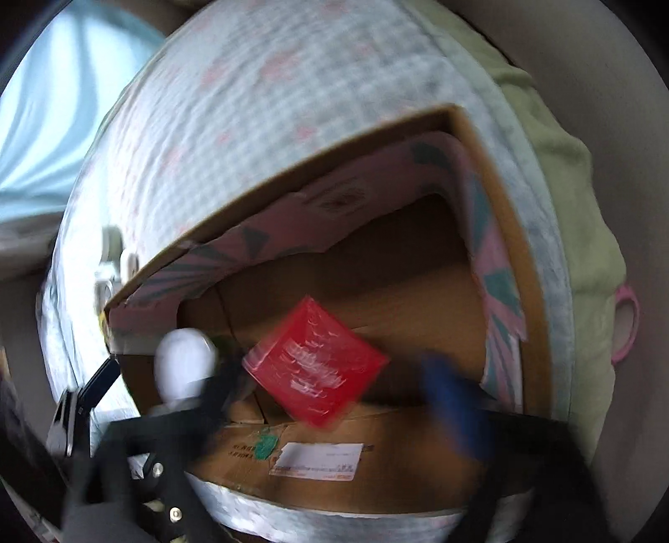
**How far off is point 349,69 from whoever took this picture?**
16.1 centimetres from the camera.

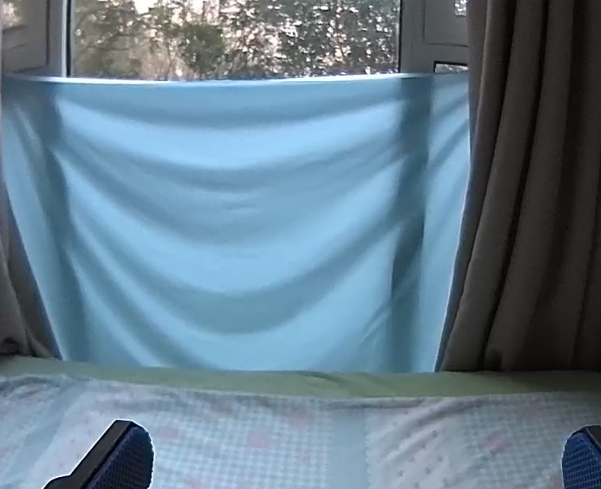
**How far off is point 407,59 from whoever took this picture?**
104.7 centimetres from the camera.

